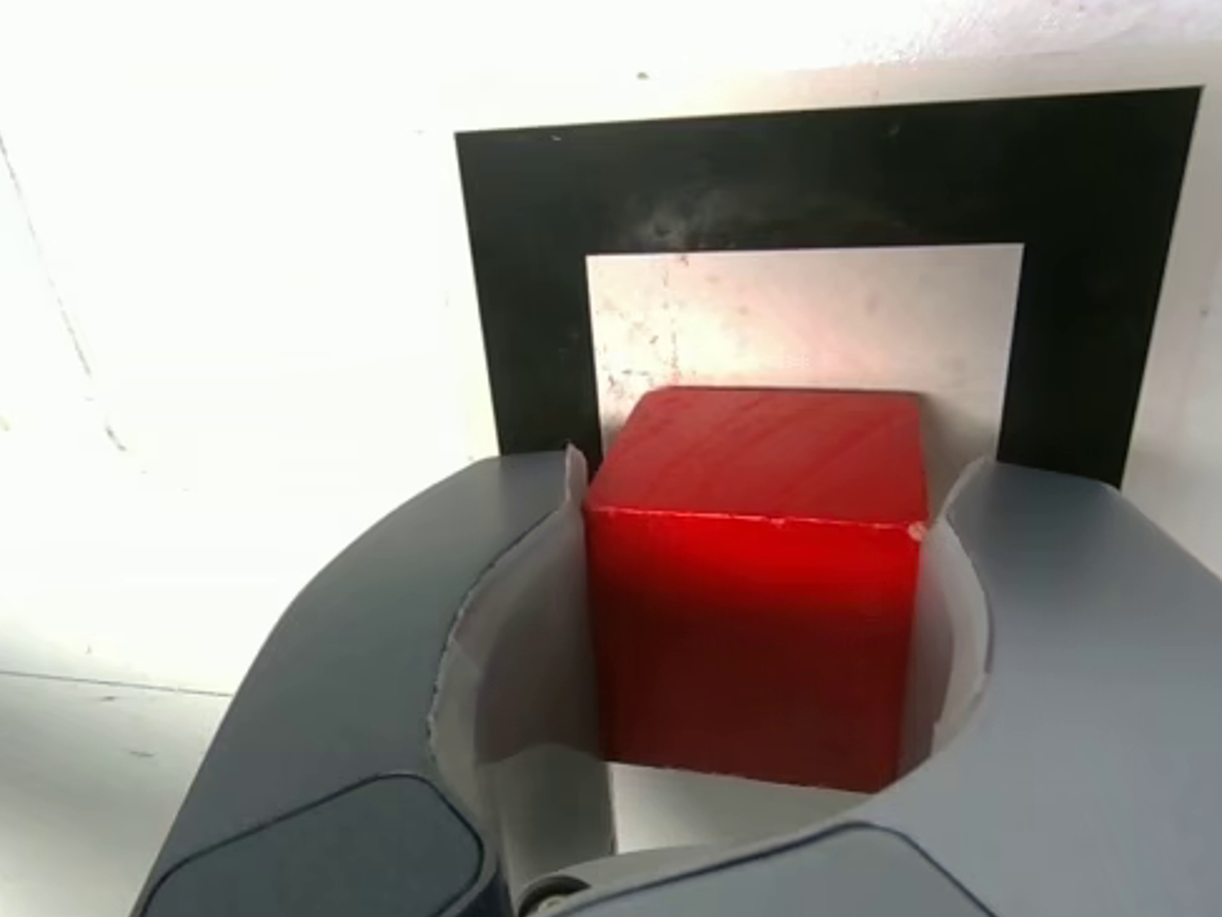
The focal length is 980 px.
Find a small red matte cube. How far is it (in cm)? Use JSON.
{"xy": [757, 514], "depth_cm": 11.1}
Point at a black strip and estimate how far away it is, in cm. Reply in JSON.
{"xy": [1075, 176], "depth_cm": 12.6}
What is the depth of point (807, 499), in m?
0.114
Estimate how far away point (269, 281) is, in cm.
16.1
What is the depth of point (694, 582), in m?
0.117
